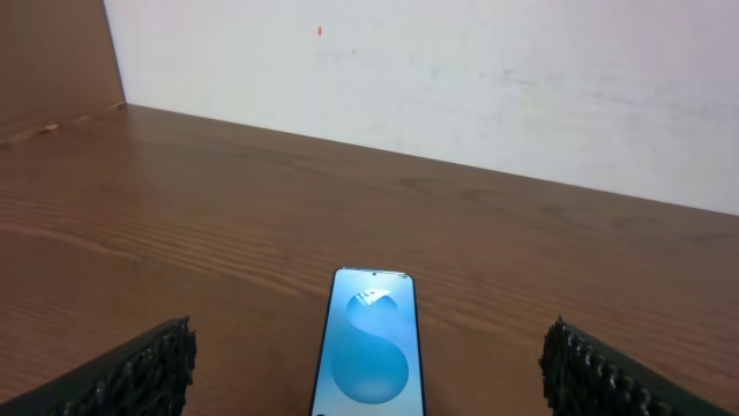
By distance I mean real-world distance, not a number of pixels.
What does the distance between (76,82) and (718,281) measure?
892 mm

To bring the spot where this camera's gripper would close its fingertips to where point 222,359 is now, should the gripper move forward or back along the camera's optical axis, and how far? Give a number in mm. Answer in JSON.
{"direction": "forward", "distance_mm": 172}

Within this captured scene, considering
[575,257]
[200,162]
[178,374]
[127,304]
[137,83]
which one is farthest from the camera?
[137,83]

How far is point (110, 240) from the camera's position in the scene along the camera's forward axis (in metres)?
0.36

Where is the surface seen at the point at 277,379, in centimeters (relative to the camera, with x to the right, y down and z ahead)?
(-6.6, 11.9, 26.0)

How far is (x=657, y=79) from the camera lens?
19.92 inches

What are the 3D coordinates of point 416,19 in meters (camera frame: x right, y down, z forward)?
(0.061, -0.263, 0.518)

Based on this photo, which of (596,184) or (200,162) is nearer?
(200,162)

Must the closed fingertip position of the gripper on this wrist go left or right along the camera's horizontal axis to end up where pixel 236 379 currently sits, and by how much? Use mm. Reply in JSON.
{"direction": "left", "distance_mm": 93}

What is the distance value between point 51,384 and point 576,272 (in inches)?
17.35

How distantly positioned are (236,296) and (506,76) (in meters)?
0.46

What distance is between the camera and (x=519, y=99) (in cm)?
54.8

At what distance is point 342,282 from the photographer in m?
0.34

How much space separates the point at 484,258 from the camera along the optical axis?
1.327 ft

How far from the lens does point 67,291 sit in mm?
301

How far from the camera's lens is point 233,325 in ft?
0.96

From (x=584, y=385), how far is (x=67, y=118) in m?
0.72

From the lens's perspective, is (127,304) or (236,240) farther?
(236,240)

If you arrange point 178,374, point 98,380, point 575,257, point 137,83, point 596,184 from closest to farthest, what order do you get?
point 98,380 < point 178,374 < point 575,257 < point 596,184 < point 137,83

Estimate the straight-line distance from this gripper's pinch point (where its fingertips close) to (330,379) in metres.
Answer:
0.18

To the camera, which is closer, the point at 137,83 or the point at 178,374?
the point at 178,374

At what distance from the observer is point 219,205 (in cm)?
43.0

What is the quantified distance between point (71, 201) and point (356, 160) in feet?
1.17

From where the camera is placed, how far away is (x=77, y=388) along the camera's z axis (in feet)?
0.20

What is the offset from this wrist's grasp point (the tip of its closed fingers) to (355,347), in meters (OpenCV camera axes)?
(-0.012, 0.070, 0.185)

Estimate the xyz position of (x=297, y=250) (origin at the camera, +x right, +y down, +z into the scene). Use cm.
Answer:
(-7.6, 4.2, 38.1)

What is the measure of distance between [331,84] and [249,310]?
1.283 ft
